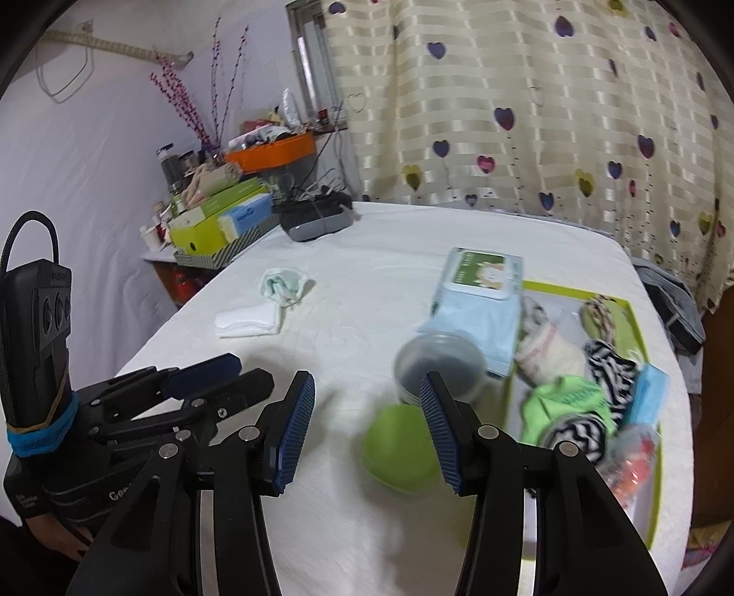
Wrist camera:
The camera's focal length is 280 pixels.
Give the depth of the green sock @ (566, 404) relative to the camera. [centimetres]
16
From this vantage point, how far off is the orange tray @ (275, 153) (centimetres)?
72
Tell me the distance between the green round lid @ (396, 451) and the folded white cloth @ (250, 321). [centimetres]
27
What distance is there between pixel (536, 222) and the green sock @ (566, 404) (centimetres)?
43
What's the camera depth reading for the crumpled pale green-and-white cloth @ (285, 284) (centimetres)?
37
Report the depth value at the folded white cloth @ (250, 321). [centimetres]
35
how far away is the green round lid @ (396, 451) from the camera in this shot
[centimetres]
15
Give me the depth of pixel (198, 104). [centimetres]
75
